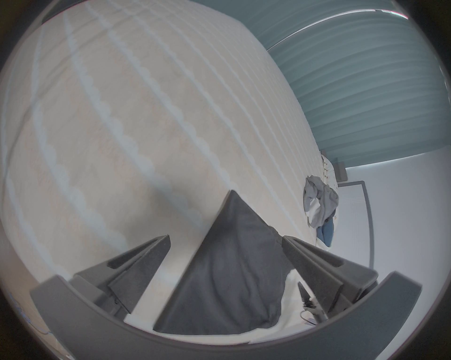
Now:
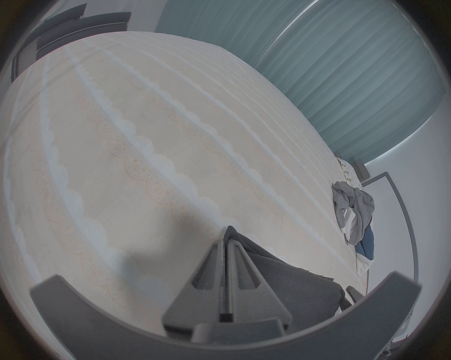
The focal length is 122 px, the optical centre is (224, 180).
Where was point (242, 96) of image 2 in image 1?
[252, 90]
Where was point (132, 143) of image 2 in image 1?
[181, 126]
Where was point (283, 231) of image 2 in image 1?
[262, 198]
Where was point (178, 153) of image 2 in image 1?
[209, 138]
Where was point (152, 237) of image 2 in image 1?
[196, 187]
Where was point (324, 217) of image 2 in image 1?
[293, 198]
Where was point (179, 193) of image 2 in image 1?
[210, 164]
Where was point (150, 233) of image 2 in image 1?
[194, 185]
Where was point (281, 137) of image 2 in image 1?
[274, 131]
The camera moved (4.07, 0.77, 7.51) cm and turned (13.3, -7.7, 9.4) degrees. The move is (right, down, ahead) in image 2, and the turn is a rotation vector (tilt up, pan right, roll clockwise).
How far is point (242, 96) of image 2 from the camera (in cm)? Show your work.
In image 1: (252, 90)
Lens distortion: too large to triangulate
Depth by eye ~ 26.2 cm
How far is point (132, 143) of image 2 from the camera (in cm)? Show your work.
In image 1: (181, 126)
Lens distortion: too large to triangulate
Depth by eye ~ 9.3 cm
